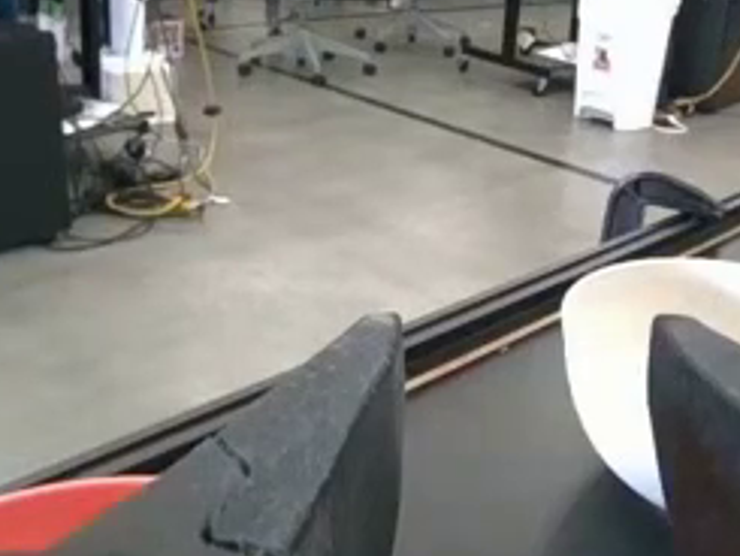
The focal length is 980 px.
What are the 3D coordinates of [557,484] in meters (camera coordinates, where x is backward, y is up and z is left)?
(-0.428, -0.089, -0.082)

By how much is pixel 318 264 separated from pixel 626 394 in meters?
2.734

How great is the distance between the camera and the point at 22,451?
217.3 centimetres

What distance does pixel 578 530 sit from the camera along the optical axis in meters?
0.400

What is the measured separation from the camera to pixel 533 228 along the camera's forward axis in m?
3.485

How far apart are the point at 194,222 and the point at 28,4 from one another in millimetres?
1141

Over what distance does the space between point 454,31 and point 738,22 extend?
2086mm

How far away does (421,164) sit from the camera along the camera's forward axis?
13.569ft

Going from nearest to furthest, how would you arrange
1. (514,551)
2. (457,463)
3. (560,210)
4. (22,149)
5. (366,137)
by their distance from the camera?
(514,551), (457,463), (22,149), (560,210), (366,137)

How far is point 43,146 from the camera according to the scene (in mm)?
3059

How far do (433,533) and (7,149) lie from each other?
286.3cm

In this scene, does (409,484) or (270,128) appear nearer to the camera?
(409,484)

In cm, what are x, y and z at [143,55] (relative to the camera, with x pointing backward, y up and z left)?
(-372.9, 84.8, 85.5)

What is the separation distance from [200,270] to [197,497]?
3.046m

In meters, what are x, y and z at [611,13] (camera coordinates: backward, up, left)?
(-4.619, 1.290, -1.184)

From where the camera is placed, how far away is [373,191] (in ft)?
12.398

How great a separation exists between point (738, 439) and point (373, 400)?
31mm

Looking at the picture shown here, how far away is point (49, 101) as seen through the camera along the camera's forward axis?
9.902 ft

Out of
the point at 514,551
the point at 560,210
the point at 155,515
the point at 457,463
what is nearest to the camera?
the point at 155,515

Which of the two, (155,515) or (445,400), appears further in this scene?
(445,400)

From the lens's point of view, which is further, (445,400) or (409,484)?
(445,400)

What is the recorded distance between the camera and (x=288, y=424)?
80 mm

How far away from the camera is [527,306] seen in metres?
0.576
